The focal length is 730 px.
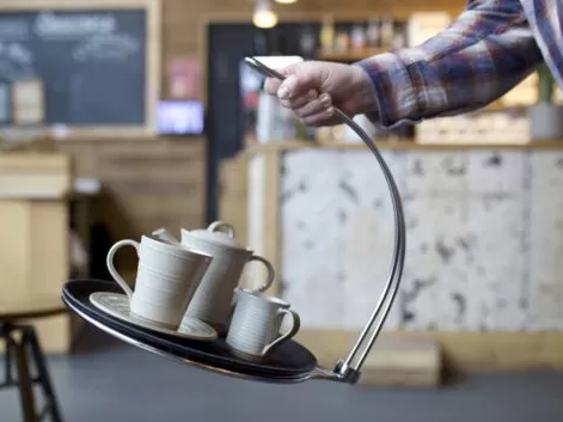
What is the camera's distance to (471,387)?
320cm

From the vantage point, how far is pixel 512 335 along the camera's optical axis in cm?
349

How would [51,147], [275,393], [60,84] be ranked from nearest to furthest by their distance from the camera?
[275,393] < [51,147] < [60,84]

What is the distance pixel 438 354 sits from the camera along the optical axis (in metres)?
3.24

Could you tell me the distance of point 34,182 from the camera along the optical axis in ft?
12.2

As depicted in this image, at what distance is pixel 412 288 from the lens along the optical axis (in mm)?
3503

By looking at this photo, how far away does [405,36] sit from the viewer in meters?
6.15

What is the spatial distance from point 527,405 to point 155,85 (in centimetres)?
440

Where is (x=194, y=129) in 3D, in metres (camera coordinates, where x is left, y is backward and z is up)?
(0.76, -6.30, 0.70)

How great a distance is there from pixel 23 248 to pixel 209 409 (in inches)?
54.6

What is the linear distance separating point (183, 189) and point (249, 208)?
5.73ft

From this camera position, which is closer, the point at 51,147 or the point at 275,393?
the point at 275,393

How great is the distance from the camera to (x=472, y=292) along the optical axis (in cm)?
350

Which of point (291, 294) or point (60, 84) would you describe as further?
point (60, 84)

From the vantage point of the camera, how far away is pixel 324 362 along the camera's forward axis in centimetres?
348

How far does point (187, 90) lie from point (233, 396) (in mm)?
3847

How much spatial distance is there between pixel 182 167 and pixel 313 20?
5.60 feet

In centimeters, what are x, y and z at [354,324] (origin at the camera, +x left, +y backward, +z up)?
(-35, -352, -55)

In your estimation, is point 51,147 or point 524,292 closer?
point 524,292

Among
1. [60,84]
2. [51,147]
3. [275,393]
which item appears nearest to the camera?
[275,393]

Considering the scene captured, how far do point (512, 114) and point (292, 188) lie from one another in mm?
2918

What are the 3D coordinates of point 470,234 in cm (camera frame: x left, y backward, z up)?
(-90, -349, -11)

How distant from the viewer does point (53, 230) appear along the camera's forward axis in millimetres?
3624
